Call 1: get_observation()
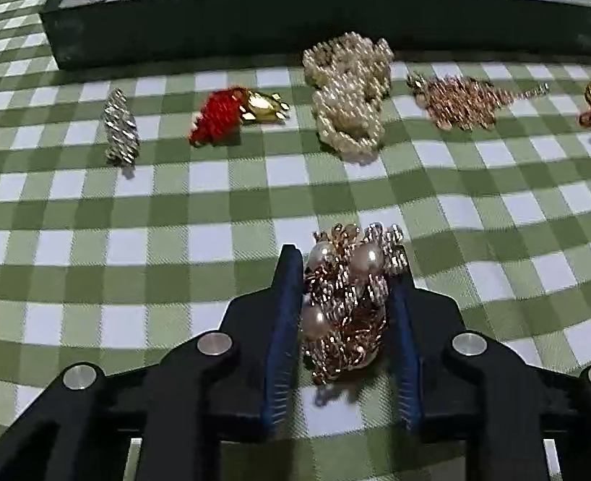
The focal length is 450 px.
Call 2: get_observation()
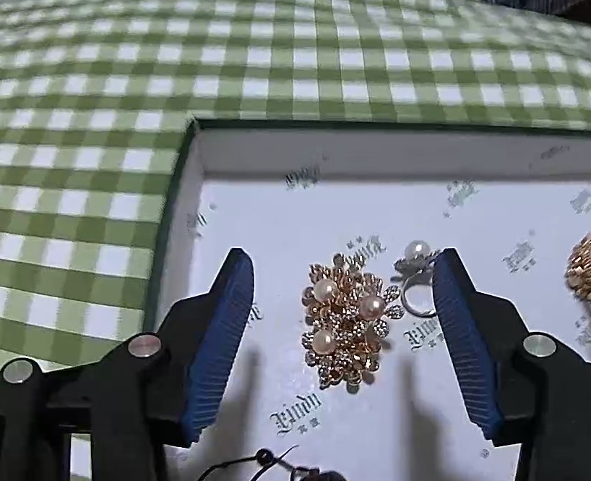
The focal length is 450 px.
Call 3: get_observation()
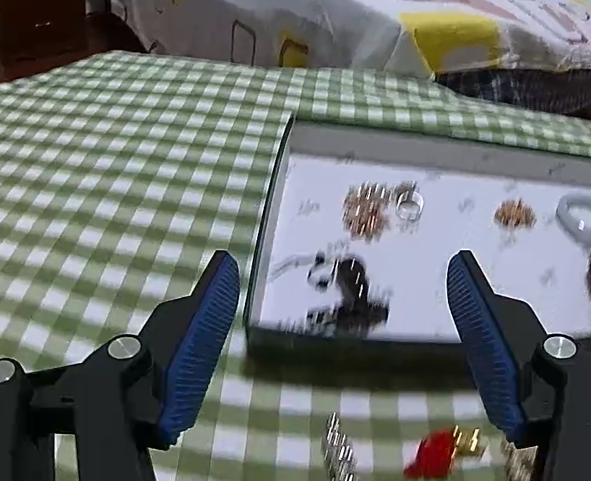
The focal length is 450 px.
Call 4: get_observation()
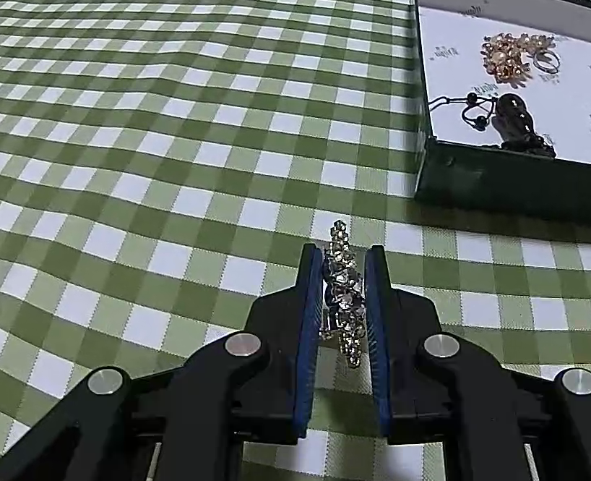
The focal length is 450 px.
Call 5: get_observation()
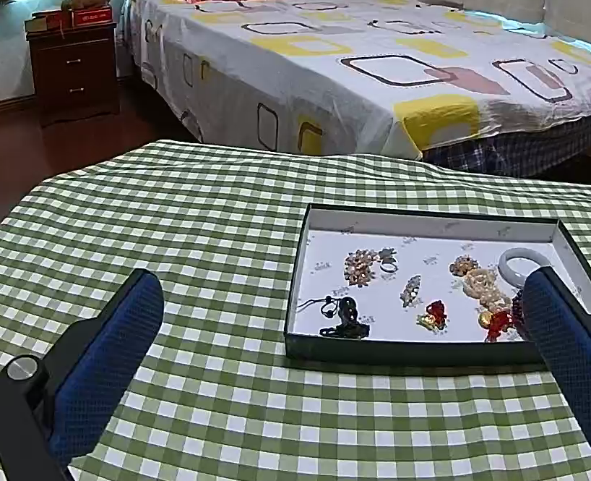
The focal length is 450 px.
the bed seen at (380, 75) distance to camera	89.1 centimeters.
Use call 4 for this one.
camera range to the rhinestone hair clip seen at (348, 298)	11.6 centimeters.
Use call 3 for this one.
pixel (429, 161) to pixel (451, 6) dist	43.8 centimeters.
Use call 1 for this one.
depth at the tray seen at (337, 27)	19.2 centimeters.
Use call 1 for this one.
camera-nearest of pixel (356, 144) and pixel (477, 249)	Pixel (477, 249).
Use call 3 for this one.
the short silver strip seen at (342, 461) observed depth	18.6 centimeters.
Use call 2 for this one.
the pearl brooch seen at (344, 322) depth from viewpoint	16.3 centimeters.
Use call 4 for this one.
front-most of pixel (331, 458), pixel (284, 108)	Pixel (331, 458).
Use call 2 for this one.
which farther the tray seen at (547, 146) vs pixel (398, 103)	Pixel (398, 103).
